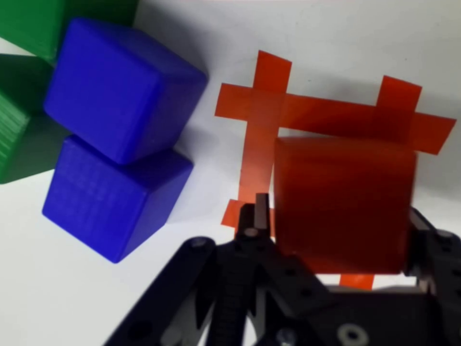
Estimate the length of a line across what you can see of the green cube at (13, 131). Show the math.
Real size ≈ 6.9 cm
Endpoints: (13, 55), (13, 180)
Size in the image = 180 - 55 = 125 px
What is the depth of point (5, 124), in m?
0.16
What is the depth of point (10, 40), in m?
0.15
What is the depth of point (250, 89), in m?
0.18
